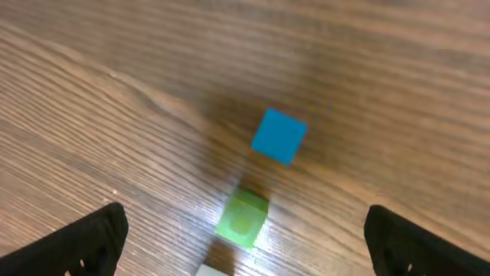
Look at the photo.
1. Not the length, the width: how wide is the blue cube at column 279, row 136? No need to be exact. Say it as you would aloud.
three centimetres
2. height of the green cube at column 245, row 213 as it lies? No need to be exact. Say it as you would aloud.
three centimetres
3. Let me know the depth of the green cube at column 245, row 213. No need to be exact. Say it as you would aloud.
fifteen centimetres
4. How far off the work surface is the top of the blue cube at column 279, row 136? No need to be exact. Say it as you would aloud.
three centimetres
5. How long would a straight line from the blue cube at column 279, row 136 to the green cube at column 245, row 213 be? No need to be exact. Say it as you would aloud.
five centimetres
